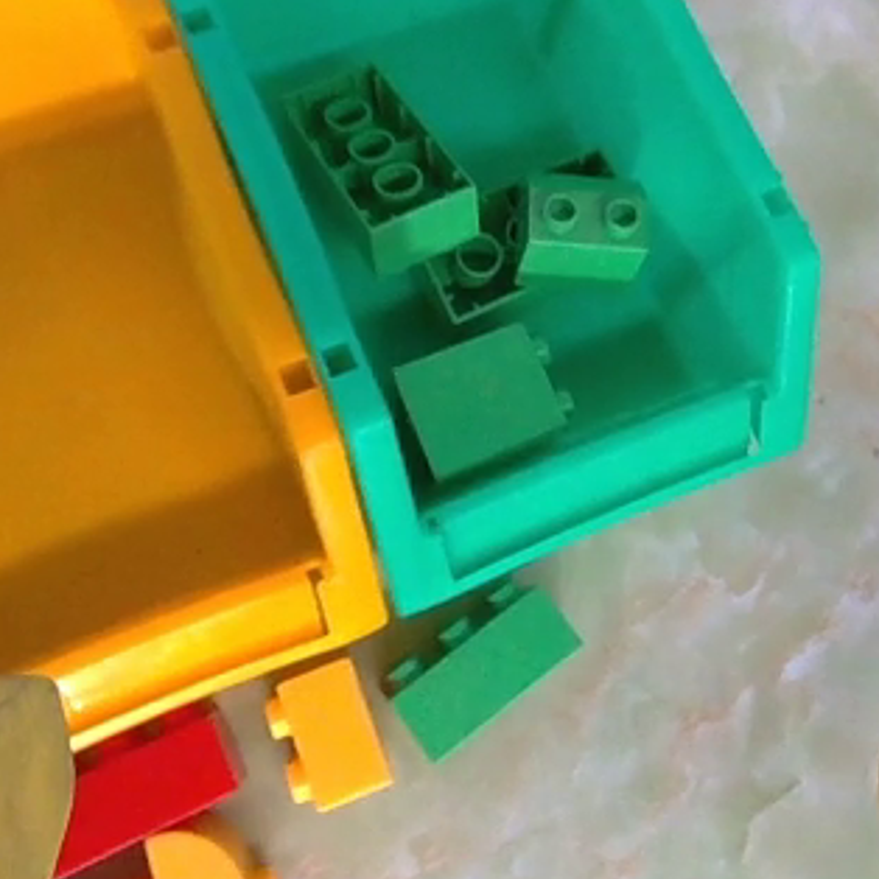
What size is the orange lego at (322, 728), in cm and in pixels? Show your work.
True span ≈ 3.2 cm
Edge pixels: (302, 673), (349, 802)
Span in the image = √((349 − 302)² + (802 − 673)²) = 137 px
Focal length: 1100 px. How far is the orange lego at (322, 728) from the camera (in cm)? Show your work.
Depth = focal length × true span ÷ span in the image = 1100 × 3.2 ÷ 137 = 25.7 cm
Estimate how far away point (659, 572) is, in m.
0.32
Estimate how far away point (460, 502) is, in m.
0.27
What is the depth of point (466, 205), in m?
0.29
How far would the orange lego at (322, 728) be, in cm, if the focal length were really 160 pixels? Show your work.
Depth = focal length × true span ÷ span in the image = 160 × 3.2 ÷ 137 = 3.7 cm
